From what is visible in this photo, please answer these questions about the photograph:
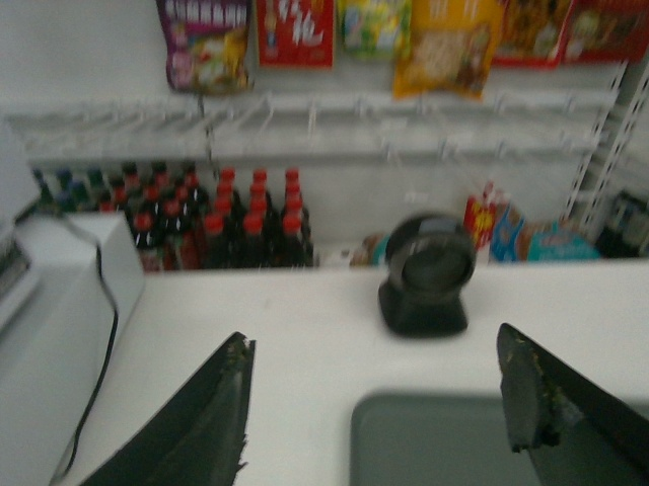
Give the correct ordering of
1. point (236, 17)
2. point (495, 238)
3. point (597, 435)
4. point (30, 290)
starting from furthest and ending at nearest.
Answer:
point (495, 238)
point (236, 17)
point (30, 290)
point (597, 435)

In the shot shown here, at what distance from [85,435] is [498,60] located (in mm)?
872

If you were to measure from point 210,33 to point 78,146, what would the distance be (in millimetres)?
375

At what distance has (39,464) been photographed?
29.8 cm

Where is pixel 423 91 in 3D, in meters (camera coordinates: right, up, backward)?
(0.178, 0.322, -0.821)

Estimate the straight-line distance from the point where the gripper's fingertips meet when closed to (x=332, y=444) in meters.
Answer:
0.28

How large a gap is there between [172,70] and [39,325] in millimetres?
600

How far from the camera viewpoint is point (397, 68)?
0.80 meters

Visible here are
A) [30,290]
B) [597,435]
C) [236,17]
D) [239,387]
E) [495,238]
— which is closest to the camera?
[597,435]

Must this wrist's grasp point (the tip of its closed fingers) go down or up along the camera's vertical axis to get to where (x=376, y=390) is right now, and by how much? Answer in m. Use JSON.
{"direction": "down", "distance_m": 0.111}

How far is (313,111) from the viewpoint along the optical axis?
0.83 m

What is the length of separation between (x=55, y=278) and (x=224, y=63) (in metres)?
0.53

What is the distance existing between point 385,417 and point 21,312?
0.31m

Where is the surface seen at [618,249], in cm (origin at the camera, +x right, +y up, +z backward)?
(69.1, 0.4, -99.3)

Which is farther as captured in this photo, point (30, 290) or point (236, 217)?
point (236, 217)

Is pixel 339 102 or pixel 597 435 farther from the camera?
pixel 339 102

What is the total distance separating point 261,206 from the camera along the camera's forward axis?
0.75 m

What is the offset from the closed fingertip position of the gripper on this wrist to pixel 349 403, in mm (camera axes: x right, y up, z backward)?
(5, -119, -278)

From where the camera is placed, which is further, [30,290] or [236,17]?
[236,17]

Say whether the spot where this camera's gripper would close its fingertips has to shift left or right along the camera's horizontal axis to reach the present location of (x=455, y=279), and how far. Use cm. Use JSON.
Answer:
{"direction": "right", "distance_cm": 11.4}

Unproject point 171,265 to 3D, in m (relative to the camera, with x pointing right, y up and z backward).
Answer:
(-0.327, -0.029, -0.818)

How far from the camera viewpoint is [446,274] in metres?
0.42

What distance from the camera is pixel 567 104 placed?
0.86m

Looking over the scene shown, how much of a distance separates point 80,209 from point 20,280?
608mm

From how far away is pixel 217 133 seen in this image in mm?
862

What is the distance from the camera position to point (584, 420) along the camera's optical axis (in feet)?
0.24

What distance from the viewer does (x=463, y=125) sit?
2.893 ft
